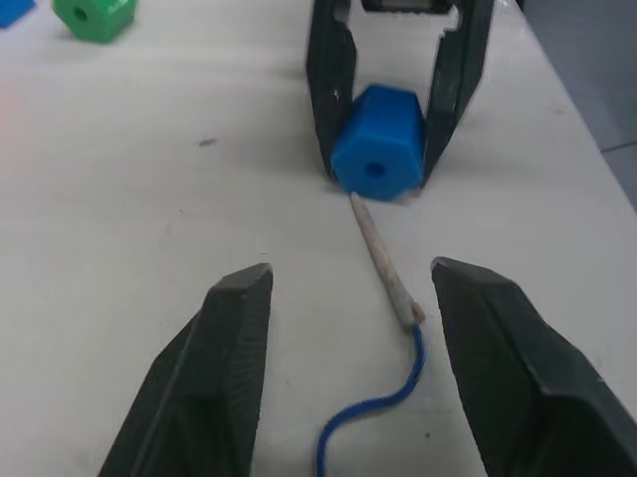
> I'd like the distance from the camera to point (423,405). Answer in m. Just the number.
0.103
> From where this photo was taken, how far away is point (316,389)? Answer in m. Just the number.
0.105
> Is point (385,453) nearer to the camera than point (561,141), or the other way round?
point (385,453)
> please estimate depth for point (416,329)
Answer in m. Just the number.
0.113
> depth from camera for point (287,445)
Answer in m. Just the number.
0.097
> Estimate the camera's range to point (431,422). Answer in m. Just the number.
0.101
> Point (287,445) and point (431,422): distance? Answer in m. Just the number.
0.037
